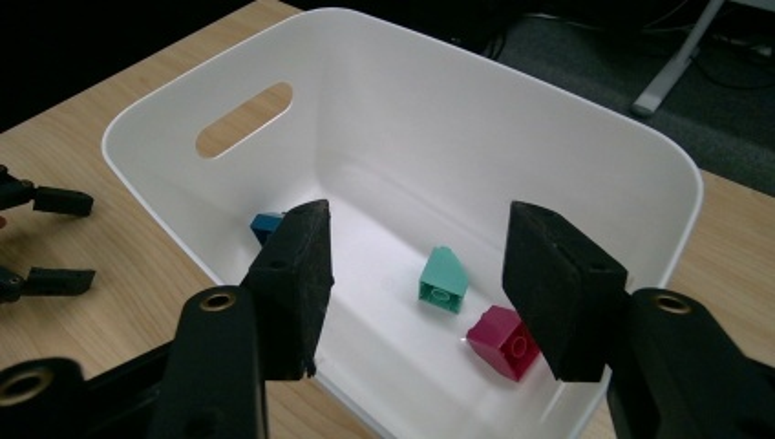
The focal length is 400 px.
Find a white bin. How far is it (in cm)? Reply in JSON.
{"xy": [631, 156], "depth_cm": 19.7}
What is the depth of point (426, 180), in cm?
32.8
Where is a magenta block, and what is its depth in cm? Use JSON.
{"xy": [501, 339], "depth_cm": 24.6}
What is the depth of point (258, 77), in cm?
26.9
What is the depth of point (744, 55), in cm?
148.5
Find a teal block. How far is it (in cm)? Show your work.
Location: (443, 278)
Edges: (423, 269), (467, 287)
Span in the image = √((467 − 423)² + (287 − 269)²) = 48 px
Real span ≈ 3.2 cm
Distance = focal length × real span ÷ span in the image = 400 × 3.2 ÷ 48 = 26.7 cm
